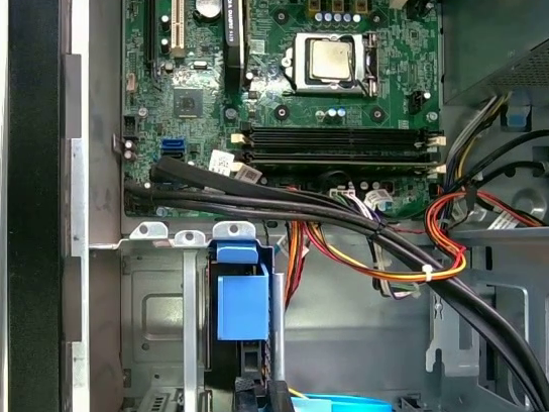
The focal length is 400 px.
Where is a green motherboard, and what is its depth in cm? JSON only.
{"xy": [179, 98], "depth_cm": 30.3}
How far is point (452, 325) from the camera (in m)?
0.267
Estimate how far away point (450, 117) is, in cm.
32.4
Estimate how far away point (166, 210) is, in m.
0.301
